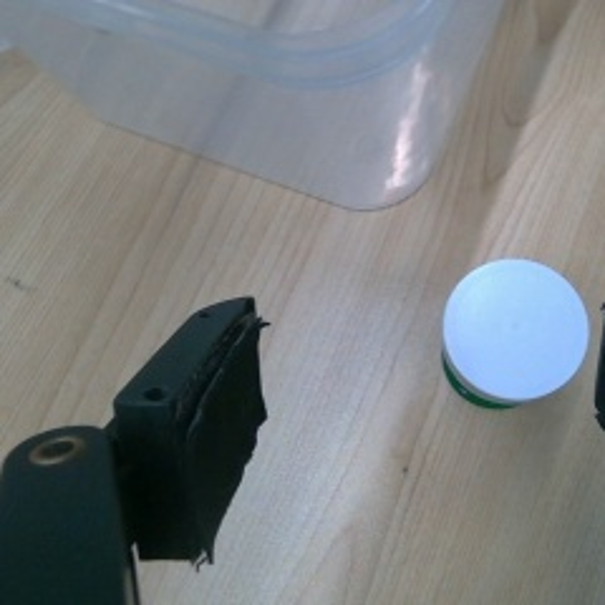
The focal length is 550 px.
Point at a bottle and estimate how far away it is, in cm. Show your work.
Pixel: (515, 334)
Edges: (442, 332), (588, 332)
Apparent span = 588 − 442 = 146 px
Physical span ≈ 4.0 cm
Depth = focal length × physical span ÷ apparent span = 550 × 4.0 ÷ 146 = 15.1 cm
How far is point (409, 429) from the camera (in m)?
0.200
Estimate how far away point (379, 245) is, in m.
0.219
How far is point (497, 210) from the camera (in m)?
0.217
